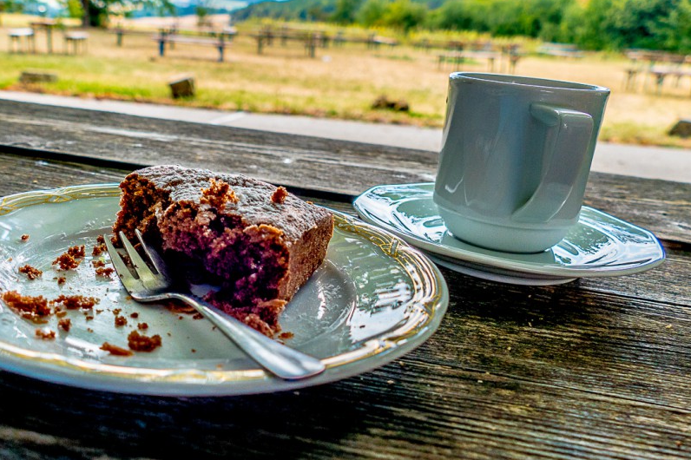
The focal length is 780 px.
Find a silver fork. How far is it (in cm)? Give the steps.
Location: (230, 325)
Endpoints: (106, 244), (311, 376)
Span in the image = √((311 − 106)² + (376 − 244)²) = 244 px
True span ≈ 8.1 cm
Depth = focal length × true span ÷ span in the image = 780 × 8.1 ÷ 244 = 25.9 cm
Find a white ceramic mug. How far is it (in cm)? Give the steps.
Location: (516, 159)
Endpoints: (483, 246), (546, 81)
Span in the image = √((546 − 483)² + (246 − 81)²) = 177 px
True span ≈ 8.1 cm
Depth = focal length × true span ÷ span in the image = 780 × 8.1 ÷ 177 = 35.7 cm
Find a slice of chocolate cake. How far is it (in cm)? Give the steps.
Location: (229, 236)
Endpoints: (122, 187), (313, 272)
Span in the image = √((313 − 122)² + (272 − 187)²) = 209 px
True span ≈ 8.8 cm
Depth = focal length × true span ÷ span in the image = 780 × 8.8 ÷ 209 = 32.8 cm
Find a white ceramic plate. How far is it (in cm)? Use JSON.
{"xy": [191, 352], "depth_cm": 27.0}
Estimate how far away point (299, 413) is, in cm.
25.6
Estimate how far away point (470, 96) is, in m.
0.37
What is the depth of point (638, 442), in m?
0.25
